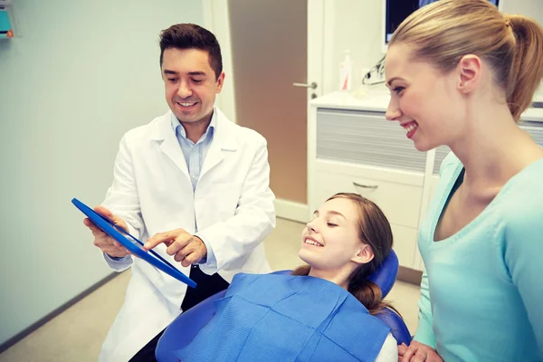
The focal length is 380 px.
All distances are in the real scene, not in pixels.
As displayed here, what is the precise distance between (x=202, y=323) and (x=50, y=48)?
1510 millimetres

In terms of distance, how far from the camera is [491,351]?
2.44ft

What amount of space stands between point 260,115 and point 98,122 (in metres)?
1.20

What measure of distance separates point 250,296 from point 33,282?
1424 mm

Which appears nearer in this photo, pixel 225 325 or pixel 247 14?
pixel 225 325

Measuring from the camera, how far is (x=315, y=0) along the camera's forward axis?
7.76 ft

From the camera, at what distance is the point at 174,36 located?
1256 millimetres

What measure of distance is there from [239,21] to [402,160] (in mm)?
1562

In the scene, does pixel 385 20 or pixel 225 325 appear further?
pixel 385 20

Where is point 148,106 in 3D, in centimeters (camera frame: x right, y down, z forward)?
(-77, -47, 237)

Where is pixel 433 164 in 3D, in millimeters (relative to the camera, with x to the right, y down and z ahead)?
(816, -84, 1892)

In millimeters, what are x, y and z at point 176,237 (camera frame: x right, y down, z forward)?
(-268, 159, 1058)

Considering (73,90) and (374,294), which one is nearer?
(374,294)

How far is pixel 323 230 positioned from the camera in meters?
1.11

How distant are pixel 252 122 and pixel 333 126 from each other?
3.16 ft

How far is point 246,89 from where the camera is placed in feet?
9.37

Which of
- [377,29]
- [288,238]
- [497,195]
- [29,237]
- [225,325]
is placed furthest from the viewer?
[288,238]

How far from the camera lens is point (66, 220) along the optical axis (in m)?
1.97

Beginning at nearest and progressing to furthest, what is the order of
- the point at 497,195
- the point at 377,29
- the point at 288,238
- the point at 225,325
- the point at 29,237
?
1. the point at 497,195
2. the point at 225,325
3. the point at 29,237
4. the point at 377,29
5. the point at 288,238

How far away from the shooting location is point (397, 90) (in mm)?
779

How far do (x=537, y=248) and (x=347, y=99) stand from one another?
169 centimetres

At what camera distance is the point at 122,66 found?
215 centimetres

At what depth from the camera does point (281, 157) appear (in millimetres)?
2922
